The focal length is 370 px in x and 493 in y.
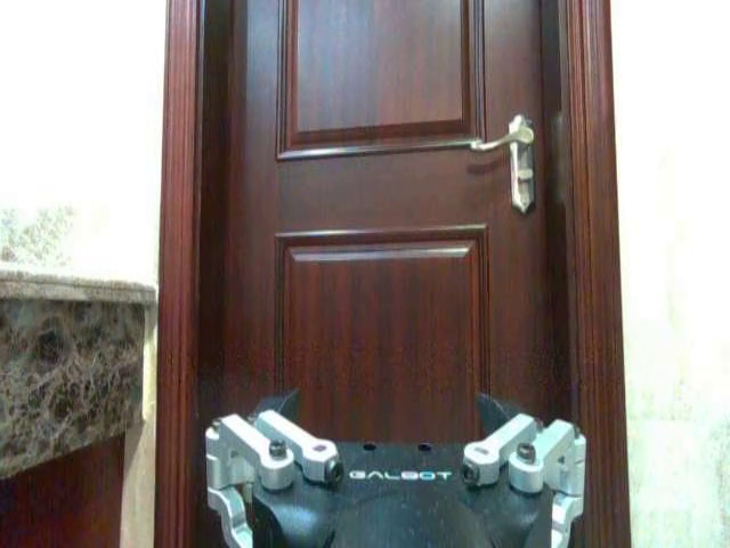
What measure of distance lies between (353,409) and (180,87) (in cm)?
58.2

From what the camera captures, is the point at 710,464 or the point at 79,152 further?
the point at 79,152

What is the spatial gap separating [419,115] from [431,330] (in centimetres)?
33.0

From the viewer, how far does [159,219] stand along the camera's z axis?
0.71 metres

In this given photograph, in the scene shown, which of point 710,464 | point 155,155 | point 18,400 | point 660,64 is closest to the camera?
point 18,400

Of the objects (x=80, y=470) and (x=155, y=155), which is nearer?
(x=80, y=470)

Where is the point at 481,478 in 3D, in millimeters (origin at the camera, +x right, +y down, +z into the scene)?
(38, 52, 128)

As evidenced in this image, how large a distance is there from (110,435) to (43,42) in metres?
0.66

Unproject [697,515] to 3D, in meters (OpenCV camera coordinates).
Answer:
(0.490, 0.270, 0.559)

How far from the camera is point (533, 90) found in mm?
732

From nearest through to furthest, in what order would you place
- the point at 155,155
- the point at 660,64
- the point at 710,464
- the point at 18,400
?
the point at 18,400, the point at 710,464, the point at 660,64, the point at 155,155

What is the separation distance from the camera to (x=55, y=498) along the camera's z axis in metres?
0.62

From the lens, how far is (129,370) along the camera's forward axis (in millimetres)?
660

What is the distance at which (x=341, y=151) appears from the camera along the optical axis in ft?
2.57

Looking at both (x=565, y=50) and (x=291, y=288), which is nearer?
(x=565, y=50)

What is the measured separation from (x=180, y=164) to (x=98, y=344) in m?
0.28

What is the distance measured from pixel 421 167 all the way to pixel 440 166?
3.9 cm

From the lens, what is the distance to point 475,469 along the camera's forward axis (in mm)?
128

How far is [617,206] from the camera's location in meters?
0.60

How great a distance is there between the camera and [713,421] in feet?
1.85

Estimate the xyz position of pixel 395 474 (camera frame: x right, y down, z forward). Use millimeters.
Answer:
(8, 53, 131)

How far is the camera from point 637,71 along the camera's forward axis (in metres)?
0.62

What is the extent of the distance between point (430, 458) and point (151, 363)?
709 mm
